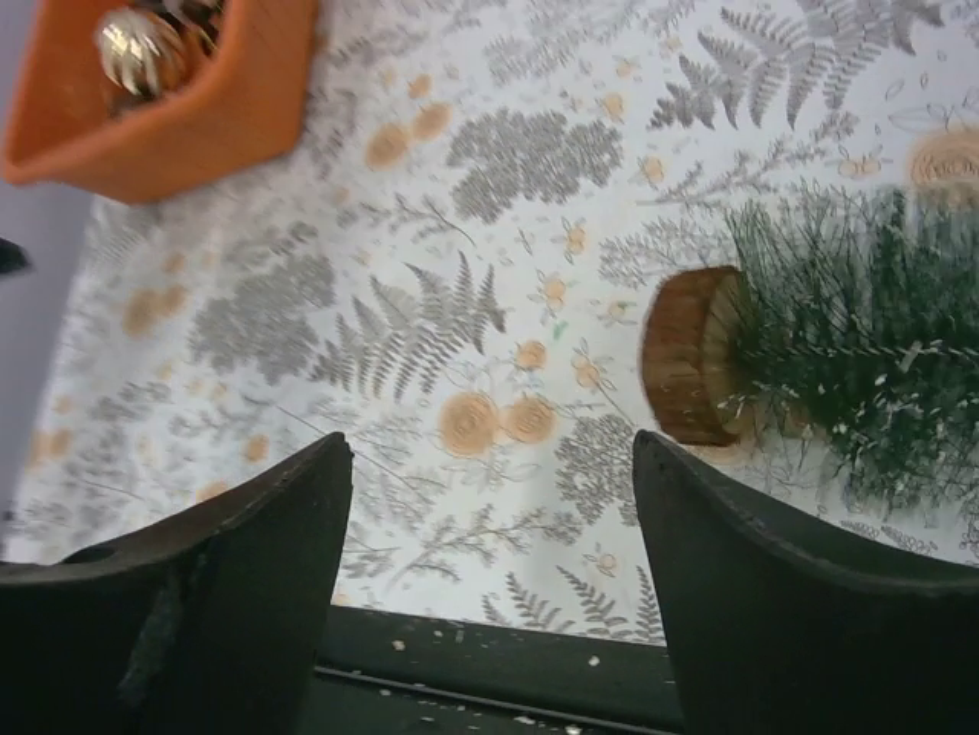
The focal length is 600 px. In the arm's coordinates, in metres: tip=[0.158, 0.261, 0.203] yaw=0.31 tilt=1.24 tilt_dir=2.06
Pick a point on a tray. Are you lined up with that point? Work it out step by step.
Tray: pixel (184, 138)
Going straight down, the gripper lands at: (666, 515)
Error right in the image ≈ -0.318 m
Error up in the image ≈ 0.294 m
Image right, in the arm's axes = (cos(yaw), sin(yaw)) = (cos(0.31), sin(0.31)) = (0.952, 0.305)
Image up, in the arm's axes = (-sin(yaw), cos(yaw)) = (-0.305, 0.952)
Move = error right × image right + error up × image up = -0.318 × (0.952, 0.305) + 0.294 × (-0.305, 0.952) = (-0.392, 0.183) m
Goal = tip + move = (0.158, 0.261) + (-0.392, 0.183) = (-0.234, 0.444) m
Distance to move = √((-0.392)² + 0.183²) = 0.433 m
Lined up (within 0.02 m)? 0.433 ≥ 0.02, so no
